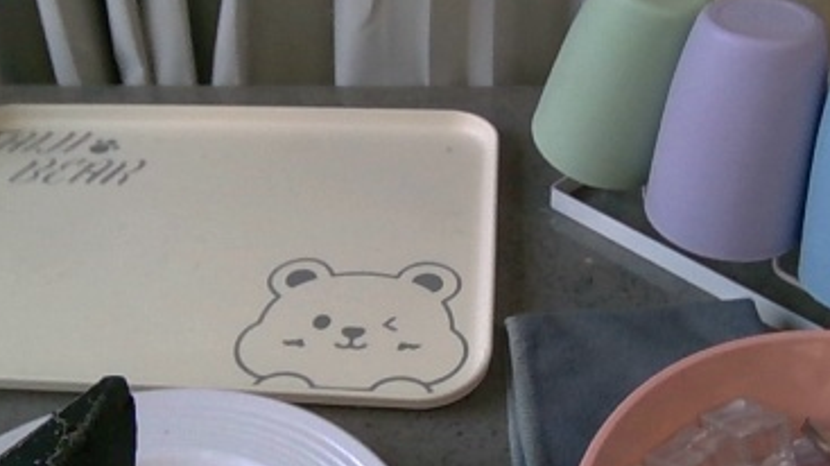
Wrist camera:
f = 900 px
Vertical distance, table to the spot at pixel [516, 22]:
0.047 m.
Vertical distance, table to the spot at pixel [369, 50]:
0.032 m.
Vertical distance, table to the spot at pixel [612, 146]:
0.077 m.
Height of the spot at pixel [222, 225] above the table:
0.000 m.
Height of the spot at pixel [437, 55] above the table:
0.026 m.
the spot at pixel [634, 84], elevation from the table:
0.115 m.
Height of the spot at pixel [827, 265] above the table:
0.071 m.
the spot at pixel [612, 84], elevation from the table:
0.113 m.
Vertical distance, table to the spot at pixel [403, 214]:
0.000 m.
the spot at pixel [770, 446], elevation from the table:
0.074 m.
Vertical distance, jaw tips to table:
0.233 m.
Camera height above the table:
0.307 m.
